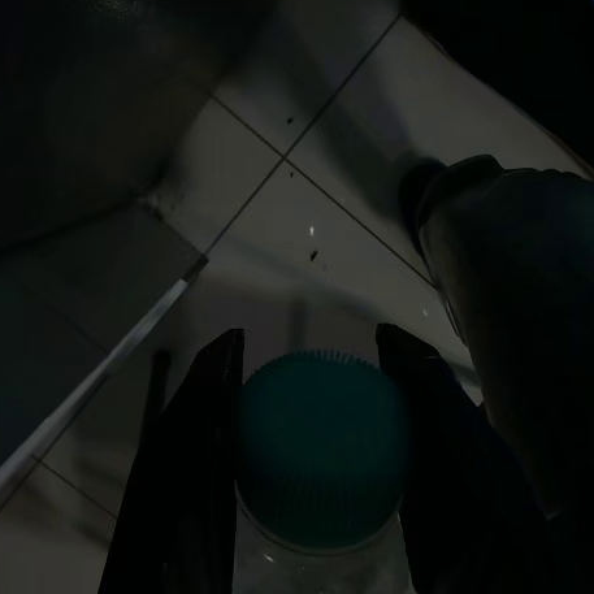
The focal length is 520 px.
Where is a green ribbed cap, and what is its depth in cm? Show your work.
Position in the image: (322, 428)
Endpoints: (322, 352), (322, 547)
Apparent size = 547 − 352 = 195 px
Real size ≈ 3.1 cm
Distance from the camera = focal length × real size / apparent size = 520 × 3.1 / 195 = 8.3 cm
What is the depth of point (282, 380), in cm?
8.6
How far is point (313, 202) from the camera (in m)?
0.63
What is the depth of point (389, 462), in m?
0.08
